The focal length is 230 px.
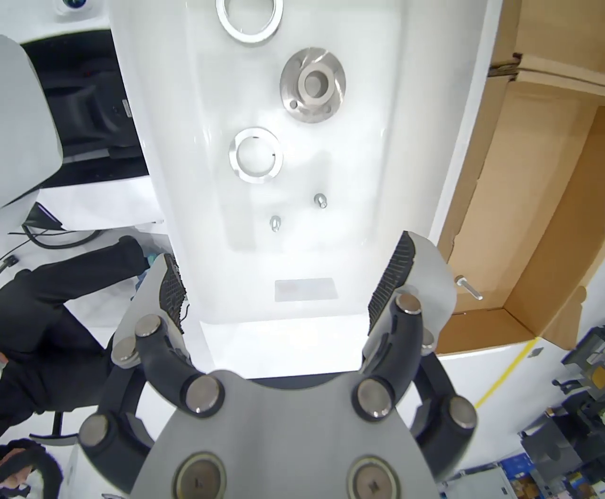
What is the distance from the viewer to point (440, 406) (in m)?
0.065

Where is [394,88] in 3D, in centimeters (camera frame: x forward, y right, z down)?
(19.4, 9.5, -13.7)

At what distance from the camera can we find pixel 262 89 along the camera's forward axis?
0.631 feet

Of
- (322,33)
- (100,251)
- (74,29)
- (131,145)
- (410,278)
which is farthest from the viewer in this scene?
(100,251)

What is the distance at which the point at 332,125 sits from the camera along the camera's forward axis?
0.208 meters

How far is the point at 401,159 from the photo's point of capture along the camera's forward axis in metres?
0.227

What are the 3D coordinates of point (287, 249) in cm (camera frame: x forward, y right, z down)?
(27.5, -0.4, 1.1)

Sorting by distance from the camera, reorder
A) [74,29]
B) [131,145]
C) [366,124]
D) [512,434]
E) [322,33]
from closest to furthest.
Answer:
1. [322,33]
2. [366,124]
3. [74,29]
4. [131,145]
5. [512,434]

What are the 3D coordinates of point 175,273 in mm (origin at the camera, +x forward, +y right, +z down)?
(107, -54, 16)

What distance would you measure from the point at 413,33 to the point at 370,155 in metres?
0.103

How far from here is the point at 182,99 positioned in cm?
19.4

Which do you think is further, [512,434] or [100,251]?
[512,434]

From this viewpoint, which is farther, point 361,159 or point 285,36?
point 361,159

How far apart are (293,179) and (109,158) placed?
67.0 cm

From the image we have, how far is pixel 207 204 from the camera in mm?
243

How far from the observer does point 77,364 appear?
2.381 feet

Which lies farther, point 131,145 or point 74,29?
point 131,145

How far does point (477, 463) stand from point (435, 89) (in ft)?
20.635

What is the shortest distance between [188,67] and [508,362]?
9.662ft

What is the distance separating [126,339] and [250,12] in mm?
226

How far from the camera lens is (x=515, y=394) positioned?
220.1 centimetres

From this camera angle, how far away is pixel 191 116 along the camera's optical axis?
0.201 metres

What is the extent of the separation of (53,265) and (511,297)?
1165mm
